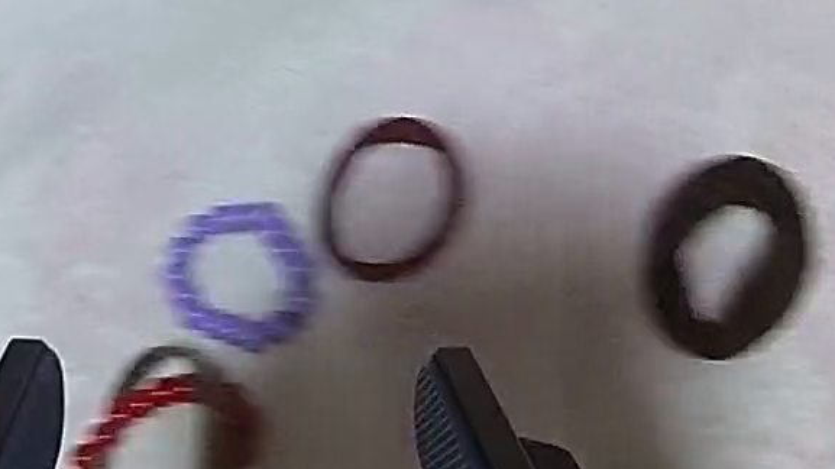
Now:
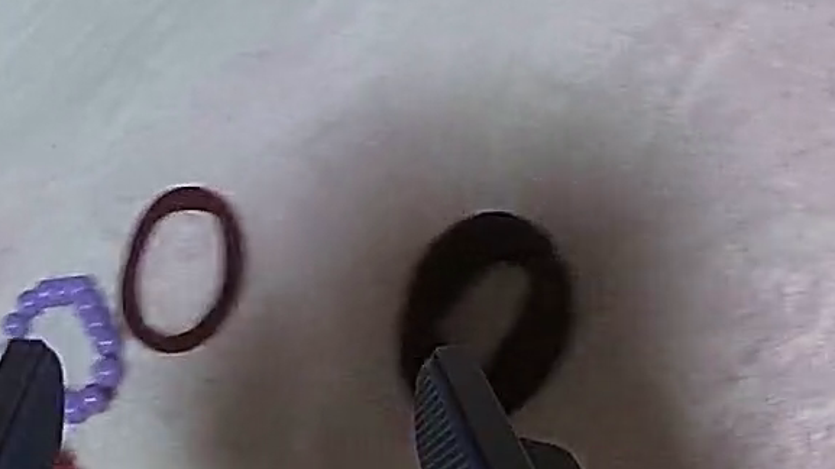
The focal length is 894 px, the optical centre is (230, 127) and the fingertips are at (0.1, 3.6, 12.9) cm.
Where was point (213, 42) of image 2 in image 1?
out of view
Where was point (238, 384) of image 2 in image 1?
[456, 312]
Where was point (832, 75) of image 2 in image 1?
out of view
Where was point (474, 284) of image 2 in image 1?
[709, 223]
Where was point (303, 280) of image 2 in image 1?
[531, 213]
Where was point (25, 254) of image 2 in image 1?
[196, 179]
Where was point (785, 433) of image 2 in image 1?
out of view
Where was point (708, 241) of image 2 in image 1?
out of view
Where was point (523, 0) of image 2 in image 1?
out of view
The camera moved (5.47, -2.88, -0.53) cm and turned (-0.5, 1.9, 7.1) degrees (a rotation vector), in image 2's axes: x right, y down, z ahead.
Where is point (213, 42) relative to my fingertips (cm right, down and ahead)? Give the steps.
In image 1: out of view, so can't triangulate
Depth ≈ 30.3 cm
Right of the camera = (x − centre x) × depth / focal length = (213 − 230) × 30.3 / 894 = -0.6 cm
Down from the camera = (y − centre y) × depth / focal length = (42 − 127) × 30.3 / 894 = -2.9 cm
Offset = (right, down, depth) − fingertips = (-0.6, -2.9, 30.3) − (0.1, 3.6, 12.9) = (-0.7, -6.5, 17.4) cm
Would the fingertips close on that exact spot? no
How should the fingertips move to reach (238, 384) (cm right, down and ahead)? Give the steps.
In image 1: (456, 312)
Lens distortion: small
Without the rotation = (456, 312) rotated by (0.5, -1.9, -7.1) degrees = (445, 275)
Shift in x = 445 − 238 = 207 px
Pixels from centre = 445 − 230 = 215 px
Depth = (focal length × move right − pixels from centre × move ahead) / shift = (894 × 5.47 − 215 × (-0.53)) / 207 = (4890.18 − (-113.95)) / 207 = 5004.13 / 207 = 24.2 cm
Right of the camera ≈ 0.2 cm
Down from the camera ≈ 7.2 cm
Offset = (right, down, depth) − fingertips = (0.2, 7.2, 24.2) − (0.1, 3.6, 12.9) = (0.1, 3.6, 11.3) cm
Would the fingertips close on that exact spot? no
